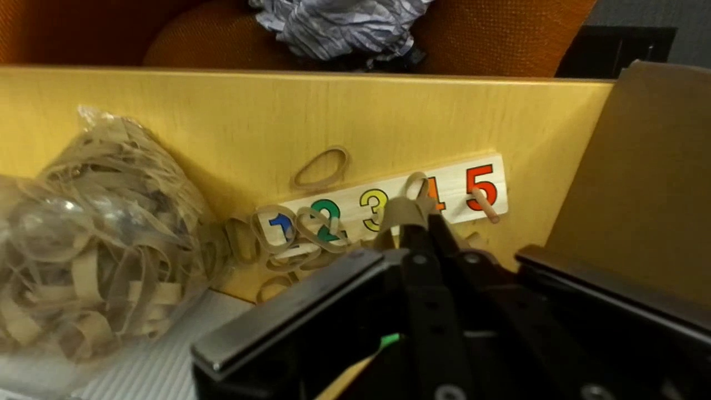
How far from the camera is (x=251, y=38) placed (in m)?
0.590

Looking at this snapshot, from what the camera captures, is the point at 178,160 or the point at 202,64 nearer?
the point at 178,160

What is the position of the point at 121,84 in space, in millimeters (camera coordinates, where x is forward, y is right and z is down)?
(341, -195, -97)

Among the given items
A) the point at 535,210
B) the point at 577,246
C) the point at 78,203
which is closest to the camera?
the point at 78,203

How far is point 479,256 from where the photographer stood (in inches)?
4.97

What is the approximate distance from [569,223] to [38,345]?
0.396 m

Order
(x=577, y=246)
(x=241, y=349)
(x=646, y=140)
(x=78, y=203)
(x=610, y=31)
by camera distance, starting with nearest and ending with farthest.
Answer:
(x=241, y=349) → (x=78, y=203) → (x=646, y=140) → (x=577, y=246) → (x=610, y=31)

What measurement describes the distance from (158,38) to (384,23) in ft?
1.257

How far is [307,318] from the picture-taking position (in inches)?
3.79

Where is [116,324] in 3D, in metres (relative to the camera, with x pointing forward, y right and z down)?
(0.257, -0.150, 0.078)

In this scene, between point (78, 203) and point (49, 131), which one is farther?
point (49, 131)

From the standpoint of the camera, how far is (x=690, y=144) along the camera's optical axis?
0.837 feet

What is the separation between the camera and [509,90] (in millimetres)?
326

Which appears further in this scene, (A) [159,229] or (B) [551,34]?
(B) [551,34]

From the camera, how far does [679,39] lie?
1.054m

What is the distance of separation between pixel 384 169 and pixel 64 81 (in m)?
0.278

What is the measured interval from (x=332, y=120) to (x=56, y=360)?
24.9cm

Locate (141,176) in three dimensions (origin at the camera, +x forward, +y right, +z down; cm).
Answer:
(27.9, -14.6, -1.6)

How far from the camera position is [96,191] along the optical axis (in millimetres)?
247

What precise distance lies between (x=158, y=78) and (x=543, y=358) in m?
0.353

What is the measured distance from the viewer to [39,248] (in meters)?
0.231

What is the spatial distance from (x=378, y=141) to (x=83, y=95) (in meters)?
0.252

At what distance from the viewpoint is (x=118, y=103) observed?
34.6 centimetres
